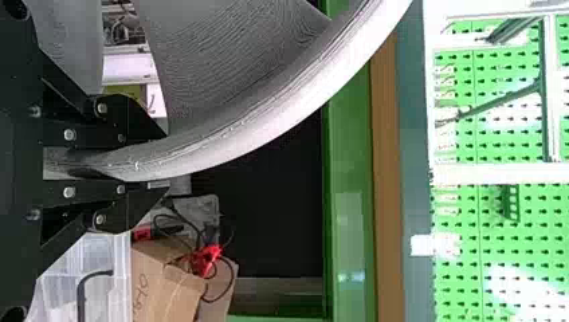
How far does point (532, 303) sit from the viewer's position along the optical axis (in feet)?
3.50

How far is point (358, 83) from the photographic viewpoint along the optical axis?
1.348 ft

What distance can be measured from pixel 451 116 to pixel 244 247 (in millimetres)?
959

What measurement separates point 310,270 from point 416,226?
0.97 meters

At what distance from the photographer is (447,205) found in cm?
110.7

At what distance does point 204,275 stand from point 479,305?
3.420 ft

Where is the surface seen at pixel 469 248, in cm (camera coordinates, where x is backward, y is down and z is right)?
(-109.5, 32.5, 69.8)

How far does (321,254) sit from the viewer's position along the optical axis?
117.1cm

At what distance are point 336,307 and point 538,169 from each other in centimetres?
30.1

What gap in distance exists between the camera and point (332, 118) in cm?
41.7

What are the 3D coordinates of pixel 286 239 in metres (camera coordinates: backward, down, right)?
(-1.186, 0.310, 0.002)

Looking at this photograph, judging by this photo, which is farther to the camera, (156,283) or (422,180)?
(156,283)

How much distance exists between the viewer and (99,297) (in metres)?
0.61

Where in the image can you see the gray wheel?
(269, 124)

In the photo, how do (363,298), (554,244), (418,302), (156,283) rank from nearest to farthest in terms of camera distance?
(418,302) < (363,298) < (156,283) < (554,244)

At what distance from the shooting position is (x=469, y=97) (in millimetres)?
1111

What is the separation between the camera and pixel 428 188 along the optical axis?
0.28 meters

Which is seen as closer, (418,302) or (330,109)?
(418,302)
